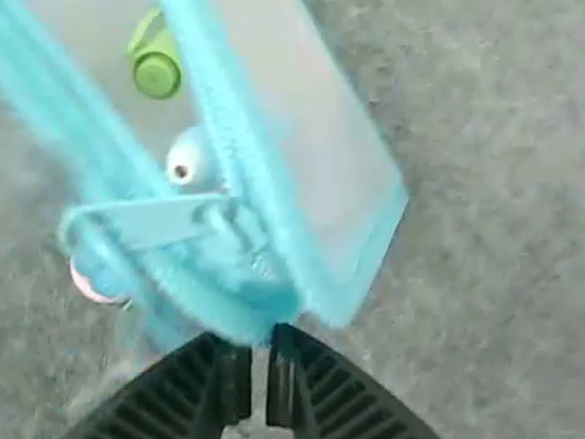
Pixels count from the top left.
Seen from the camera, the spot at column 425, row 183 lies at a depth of 30.1 centimetres.
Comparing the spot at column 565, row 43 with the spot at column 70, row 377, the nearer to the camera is the spot at column 70, row 377.
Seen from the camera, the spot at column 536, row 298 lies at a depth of 30.0 centimetres.
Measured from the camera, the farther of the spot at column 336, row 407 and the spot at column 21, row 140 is the spot at column 21, row 140.
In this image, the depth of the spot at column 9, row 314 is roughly 27.2 centimetres.
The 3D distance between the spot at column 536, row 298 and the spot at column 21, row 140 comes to 23.7 centimetres.
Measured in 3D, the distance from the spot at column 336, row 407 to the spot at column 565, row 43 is 27.6 centimetres.
